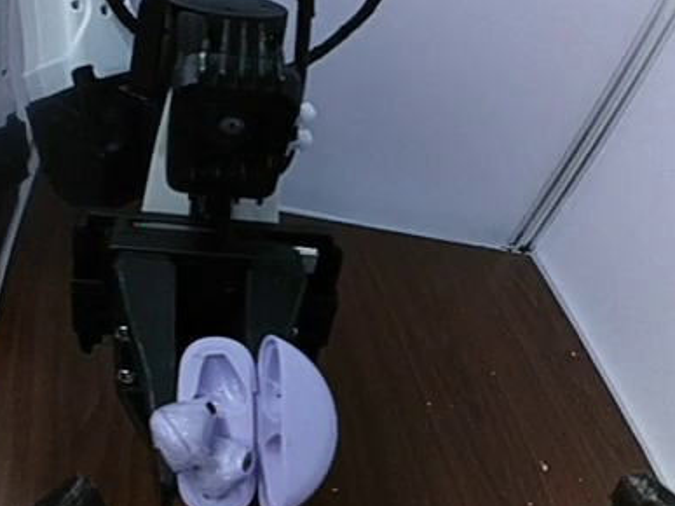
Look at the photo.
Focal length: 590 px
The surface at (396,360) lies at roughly 61 cm from the camera.
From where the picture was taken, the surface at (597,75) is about 76 cm away.
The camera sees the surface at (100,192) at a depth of 28 cm.
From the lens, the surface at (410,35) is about 66 cm away.
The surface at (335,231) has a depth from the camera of 73 cm.
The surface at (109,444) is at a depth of 41 cm.
